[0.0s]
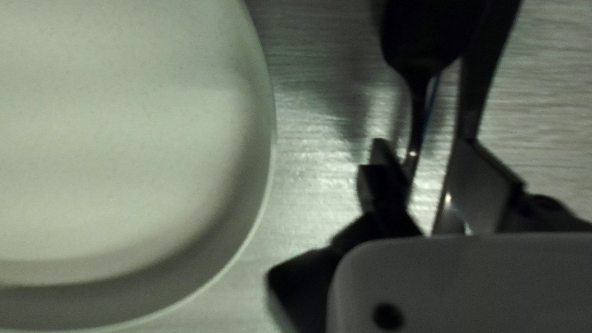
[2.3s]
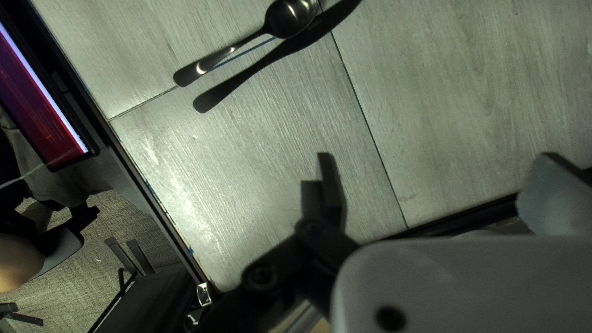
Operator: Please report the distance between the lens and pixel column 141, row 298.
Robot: 141.1 cm
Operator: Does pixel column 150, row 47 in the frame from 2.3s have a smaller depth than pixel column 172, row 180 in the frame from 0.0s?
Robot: nope
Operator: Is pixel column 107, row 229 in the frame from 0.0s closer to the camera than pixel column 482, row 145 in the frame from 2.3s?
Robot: yep
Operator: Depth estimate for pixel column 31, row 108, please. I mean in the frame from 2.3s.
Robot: 44.8 cm
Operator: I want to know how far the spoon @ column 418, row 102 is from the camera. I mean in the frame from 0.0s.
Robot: 15.0 cm
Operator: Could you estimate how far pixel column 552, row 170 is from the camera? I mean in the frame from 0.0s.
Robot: 17.9 cm
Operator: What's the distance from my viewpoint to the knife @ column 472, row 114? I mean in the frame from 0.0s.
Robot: 15.9 cm
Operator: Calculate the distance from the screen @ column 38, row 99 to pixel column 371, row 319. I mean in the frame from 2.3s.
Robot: 51.0 cm
